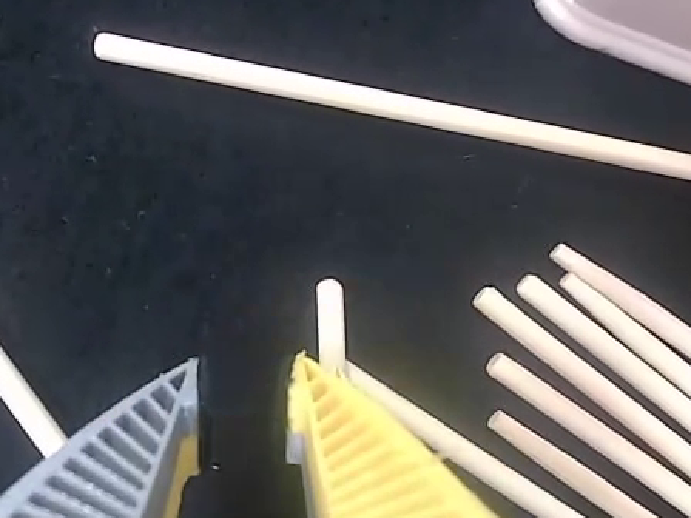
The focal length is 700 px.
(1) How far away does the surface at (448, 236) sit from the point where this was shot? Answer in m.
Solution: The surface at (448, 236) sits about 0.165 m away.
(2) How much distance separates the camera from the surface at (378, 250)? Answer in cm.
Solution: Somewhere near 16.2 cm.
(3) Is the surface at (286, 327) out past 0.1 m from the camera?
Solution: Yep
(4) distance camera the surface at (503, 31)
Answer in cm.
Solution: That's 17.5 cm.
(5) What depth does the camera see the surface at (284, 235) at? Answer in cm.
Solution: Looks like 15.9 cm.
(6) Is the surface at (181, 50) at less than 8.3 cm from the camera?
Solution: Nope
